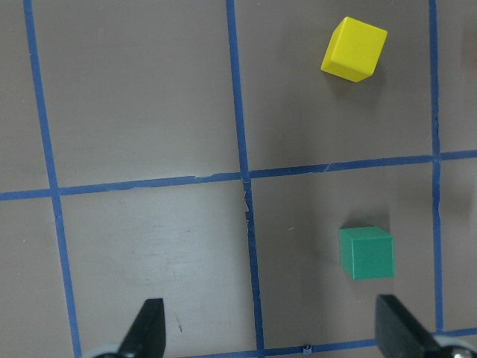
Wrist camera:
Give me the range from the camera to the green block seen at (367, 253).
39.5 cm.
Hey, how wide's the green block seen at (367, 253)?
6.2 cm.
